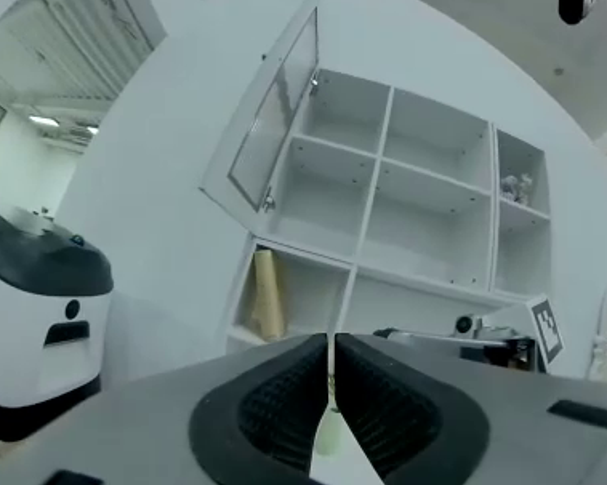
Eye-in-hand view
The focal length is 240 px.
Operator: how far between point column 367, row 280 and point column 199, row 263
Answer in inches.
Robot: 24.8 inches
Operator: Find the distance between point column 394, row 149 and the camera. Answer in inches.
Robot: 36.8 inches
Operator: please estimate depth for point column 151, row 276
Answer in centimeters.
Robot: 90.2 centimeters
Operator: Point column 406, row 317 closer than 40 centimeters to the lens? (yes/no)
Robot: no
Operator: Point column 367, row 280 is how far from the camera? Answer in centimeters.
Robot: 84.9 centimeters
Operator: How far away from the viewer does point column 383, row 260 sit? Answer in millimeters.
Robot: 863 millimeters
